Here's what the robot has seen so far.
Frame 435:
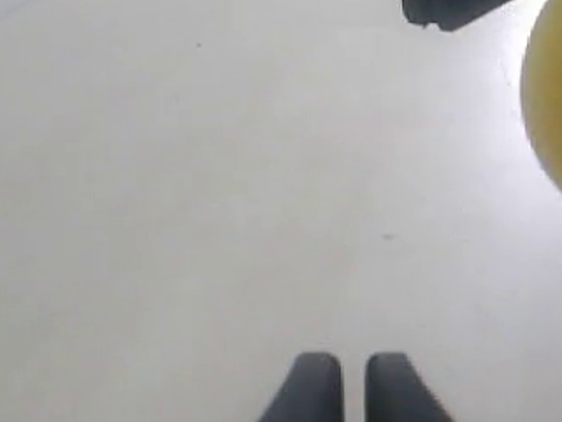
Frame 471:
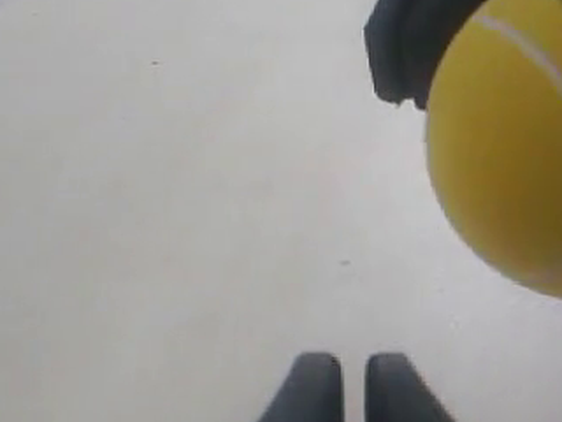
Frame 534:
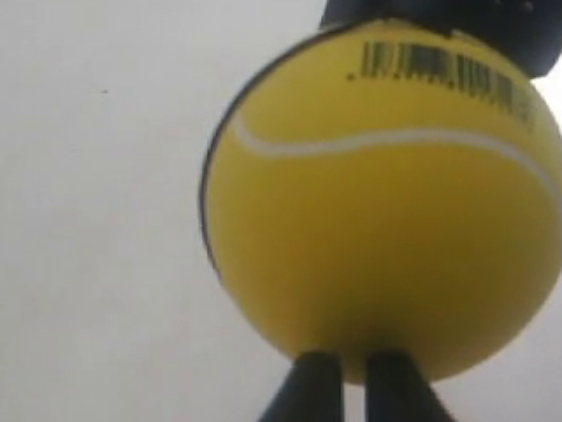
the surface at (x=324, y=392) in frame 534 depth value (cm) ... 10.1
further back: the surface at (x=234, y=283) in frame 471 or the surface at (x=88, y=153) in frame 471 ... surface at (x=88, y=153) in frame 471
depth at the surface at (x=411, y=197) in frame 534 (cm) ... 12.4
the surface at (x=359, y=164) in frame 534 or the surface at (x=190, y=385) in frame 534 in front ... surface at (x=359, y=164) in frame 534
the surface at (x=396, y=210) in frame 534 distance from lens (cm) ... 12.4
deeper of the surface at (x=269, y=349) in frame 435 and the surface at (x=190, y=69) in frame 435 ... surface at (x=190, y=69) in frame 435
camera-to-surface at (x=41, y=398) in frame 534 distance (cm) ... 35.1
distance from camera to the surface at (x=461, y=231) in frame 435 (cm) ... 39.9
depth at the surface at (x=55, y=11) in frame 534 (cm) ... 71.3
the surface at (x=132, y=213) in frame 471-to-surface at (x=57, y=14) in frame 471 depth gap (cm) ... 23.4
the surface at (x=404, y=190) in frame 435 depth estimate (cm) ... 43.1
